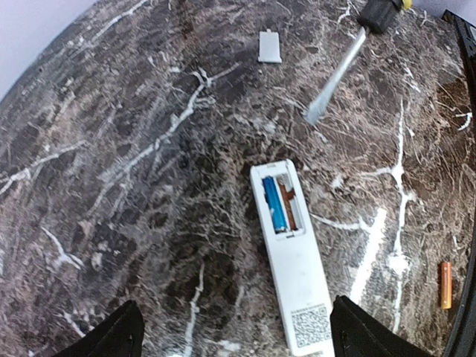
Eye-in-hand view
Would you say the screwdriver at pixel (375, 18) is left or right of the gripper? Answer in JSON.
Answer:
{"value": "right"}
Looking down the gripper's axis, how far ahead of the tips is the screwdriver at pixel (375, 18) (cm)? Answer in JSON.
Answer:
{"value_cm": 2.9}
